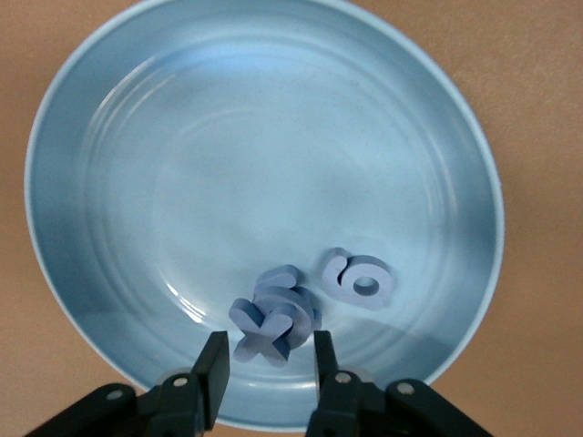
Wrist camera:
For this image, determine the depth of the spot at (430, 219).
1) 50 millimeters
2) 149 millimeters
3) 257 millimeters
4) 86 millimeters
2
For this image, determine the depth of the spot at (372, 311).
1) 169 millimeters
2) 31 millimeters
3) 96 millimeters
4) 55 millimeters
1
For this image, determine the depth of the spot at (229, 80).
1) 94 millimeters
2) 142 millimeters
2
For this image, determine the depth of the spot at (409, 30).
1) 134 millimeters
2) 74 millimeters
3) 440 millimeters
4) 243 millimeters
1
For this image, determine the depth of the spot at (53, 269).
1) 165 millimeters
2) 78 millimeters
1
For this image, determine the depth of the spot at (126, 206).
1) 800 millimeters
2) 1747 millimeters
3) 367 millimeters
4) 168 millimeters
4
